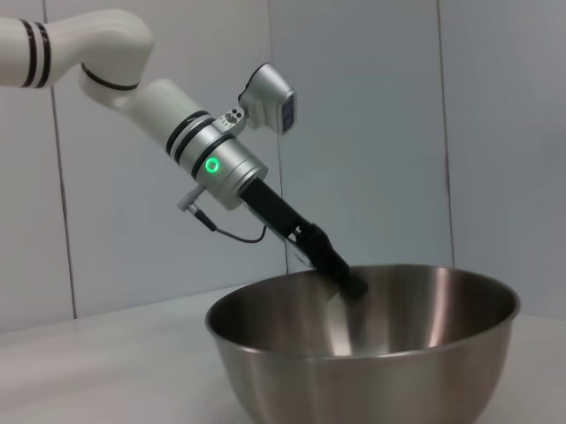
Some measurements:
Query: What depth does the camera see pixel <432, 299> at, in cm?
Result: Somewhere near 45.8 cm.
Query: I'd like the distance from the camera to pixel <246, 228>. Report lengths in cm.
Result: The depth is 98.5 cm.
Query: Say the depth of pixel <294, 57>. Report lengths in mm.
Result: The camera is 960 mm from pixel <294, 57>.
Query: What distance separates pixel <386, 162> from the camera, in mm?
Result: 806 mm.
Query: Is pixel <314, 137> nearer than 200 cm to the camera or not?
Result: Yes.
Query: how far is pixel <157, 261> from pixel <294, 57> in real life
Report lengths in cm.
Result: It comes to 43.0 cm.
